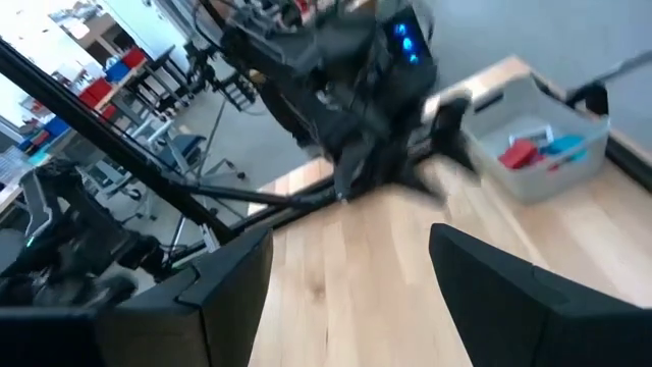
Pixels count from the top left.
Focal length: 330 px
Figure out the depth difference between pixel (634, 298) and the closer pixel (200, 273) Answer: ~28.5 cm
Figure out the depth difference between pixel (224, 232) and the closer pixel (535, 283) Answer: ~72.1 cm
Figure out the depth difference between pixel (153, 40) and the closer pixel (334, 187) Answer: ~421.7 cm
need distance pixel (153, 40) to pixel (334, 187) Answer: ~539.6 cm
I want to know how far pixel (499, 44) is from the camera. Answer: ~221.9 cm
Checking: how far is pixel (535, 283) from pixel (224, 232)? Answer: ~78.0 cm
